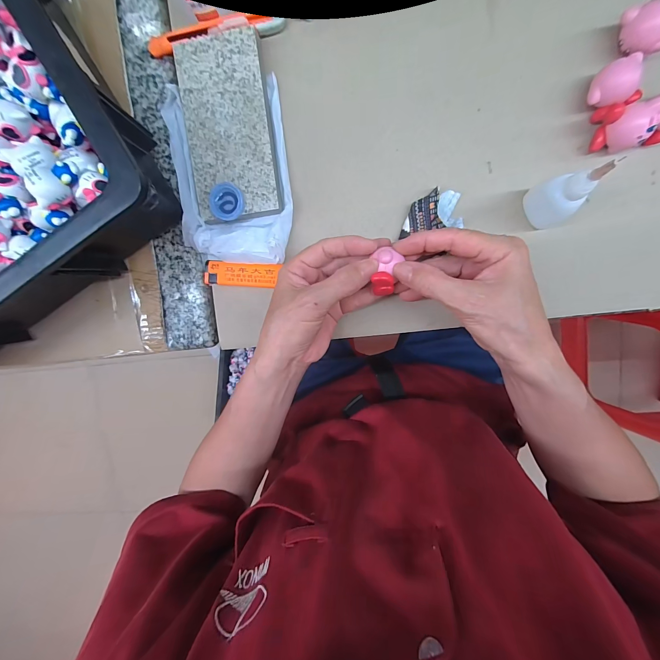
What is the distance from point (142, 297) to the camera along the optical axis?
11.86 inches

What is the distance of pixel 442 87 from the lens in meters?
0.26

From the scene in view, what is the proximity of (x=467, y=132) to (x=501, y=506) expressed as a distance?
0.962ft

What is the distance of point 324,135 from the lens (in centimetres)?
27.5

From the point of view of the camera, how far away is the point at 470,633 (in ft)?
0.45

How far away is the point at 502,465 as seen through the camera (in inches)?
9.34

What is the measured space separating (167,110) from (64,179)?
11.9cm

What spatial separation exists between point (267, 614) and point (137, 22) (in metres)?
0.46

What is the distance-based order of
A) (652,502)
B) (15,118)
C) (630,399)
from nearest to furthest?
(15,118) → (652,502) → (630,399)

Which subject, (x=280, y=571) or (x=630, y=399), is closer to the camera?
(x=280, y=571)

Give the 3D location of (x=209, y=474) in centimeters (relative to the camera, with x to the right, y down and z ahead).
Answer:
(-11.7, 14.1, 29.5)

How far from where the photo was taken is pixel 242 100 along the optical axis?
0.26m

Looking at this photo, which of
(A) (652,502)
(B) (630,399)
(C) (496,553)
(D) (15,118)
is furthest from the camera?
(B) (630,399)

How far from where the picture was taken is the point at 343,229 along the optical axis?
0.28 metres

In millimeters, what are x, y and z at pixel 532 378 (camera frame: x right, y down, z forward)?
(144, 34, 215)

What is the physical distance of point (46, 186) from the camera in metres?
0.20

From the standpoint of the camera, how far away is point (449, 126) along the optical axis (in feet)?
0.86

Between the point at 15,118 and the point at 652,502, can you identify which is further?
the point at 652,502

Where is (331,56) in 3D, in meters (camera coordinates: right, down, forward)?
(0.001, -0.240, 0.266)

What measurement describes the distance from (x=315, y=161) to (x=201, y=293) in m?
0.17

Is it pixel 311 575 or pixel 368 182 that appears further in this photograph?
pixel 368 182

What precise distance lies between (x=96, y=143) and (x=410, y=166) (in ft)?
0.77
